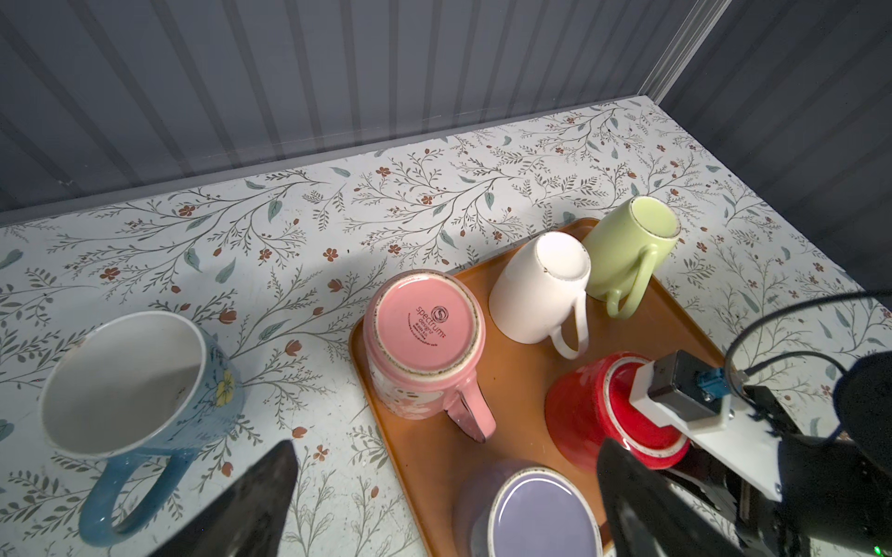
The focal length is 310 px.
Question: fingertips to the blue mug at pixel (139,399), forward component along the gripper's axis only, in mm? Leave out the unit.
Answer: 112

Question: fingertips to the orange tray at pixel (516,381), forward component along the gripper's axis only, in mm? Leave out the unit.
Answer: 181

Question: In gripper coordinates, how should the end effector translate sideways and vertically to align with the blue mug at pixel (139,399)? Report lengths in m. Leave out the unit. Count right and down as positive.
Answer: (-0.235, 0.098)

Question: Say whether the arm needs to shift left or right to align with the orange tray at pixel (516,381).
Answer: right

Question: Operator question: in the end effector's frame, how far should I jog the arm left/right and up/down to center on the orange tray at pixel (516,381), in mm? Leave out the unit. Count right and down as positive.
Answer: (73, 147)

